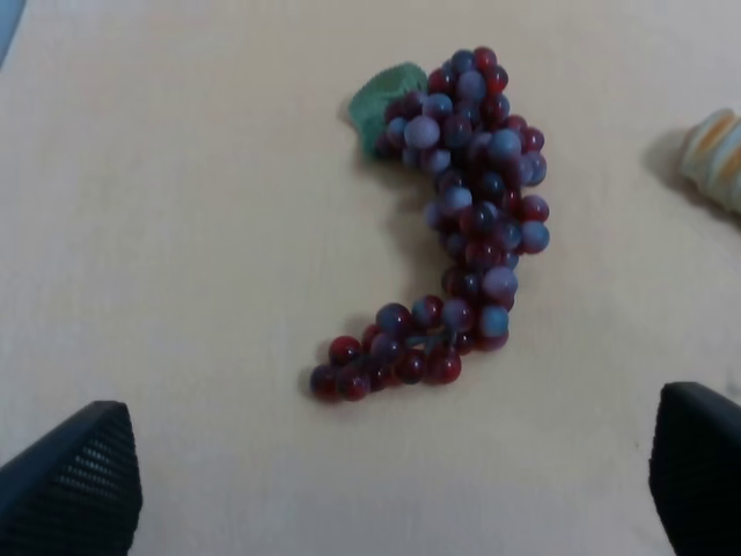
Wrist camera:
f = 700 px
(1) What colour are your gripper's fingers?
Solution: My gripper's fingers are black.
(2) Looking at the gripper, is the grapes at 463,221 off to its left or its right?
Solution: I'd say right.
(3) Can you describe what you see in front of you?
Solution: I see a pale, light wood-coloured surface with a curved bunch of shiny red and purple grapes lying on it, with a green leaf at one end. At the right edge there is part of a cream-coloured object with orange-brown stripes. Two dark gripper fingers show at the lower left and lower right.
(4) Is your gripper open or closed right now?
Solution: It's open.
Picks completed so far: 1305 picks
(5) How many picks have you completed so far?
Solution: 1305 picks
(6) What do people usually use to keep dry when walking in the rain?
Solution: An umbrella or a raincoat
